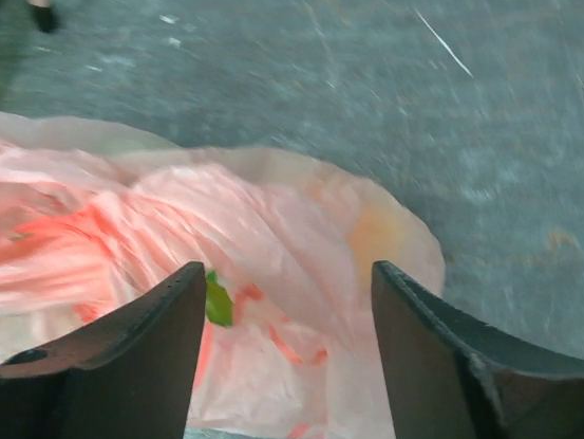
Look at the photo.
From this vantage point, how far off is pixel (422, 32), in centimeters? 35.1 cm.
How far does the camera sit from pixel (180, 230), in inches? 6.5 in.
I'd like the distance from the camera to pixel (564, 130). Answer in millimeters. 314 mm.
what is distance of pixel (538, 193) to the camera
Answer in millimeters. 306 mm.
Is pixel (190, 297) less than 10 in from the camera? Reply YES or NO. YES.
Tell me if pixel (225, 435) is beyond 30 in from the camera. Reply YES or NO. NO.
